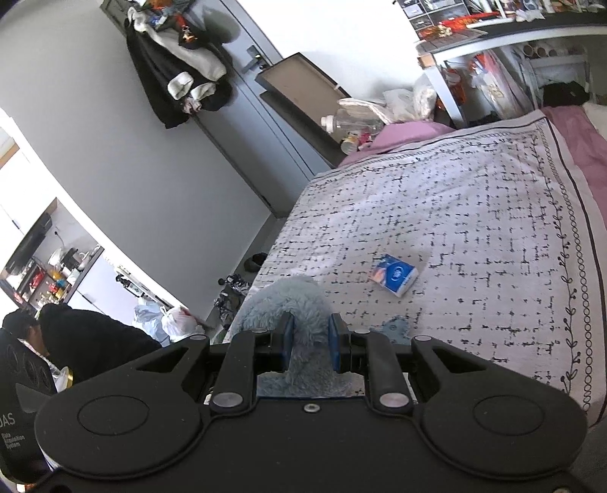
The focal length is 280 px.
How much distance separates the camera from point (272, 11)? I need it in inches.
36.2 inches.
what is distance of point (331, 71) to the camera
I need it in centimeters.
109.6 centimeters.
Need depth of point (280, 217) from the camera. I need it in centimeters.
203.6 centimeters.
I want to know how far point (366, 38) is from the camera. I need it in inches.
35.9 inches.
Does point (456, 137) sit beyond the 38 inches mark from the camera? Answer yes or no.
No.
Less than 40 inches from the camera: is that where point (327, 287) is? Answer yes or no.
Yes.
